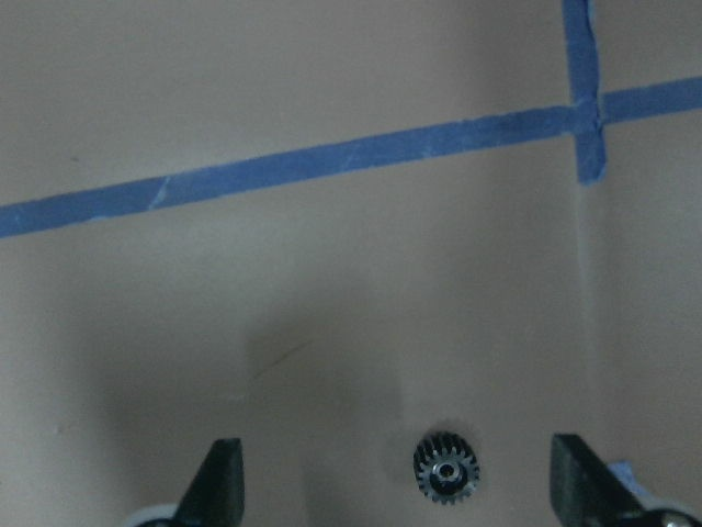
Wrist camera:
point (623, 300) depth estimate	7 in
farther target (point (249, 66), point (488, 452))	point (488, 452)
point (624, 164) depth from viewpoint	7 in
